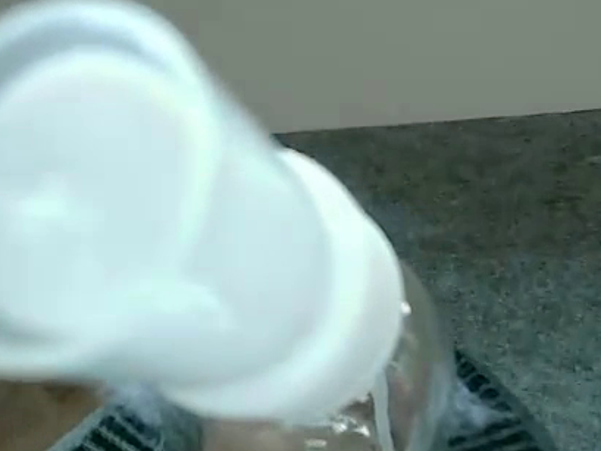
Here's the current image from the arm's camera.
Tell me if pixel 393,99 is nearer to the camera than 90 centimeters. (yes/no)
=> yes
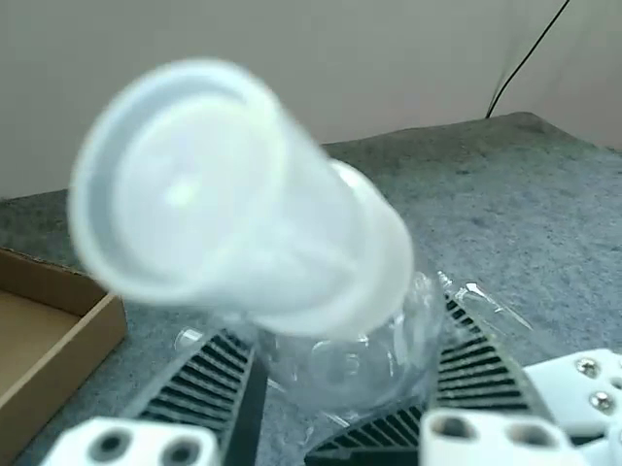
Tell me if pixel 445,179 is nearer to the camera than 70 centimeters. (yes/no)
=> yes
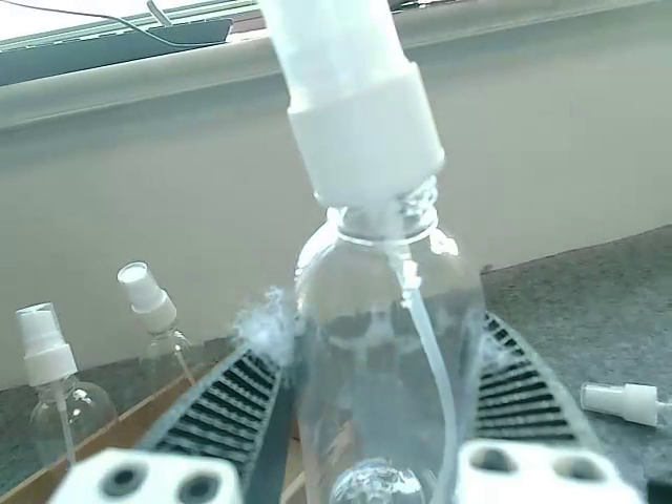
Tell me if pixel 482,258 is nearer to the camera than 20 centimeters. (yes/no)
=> no
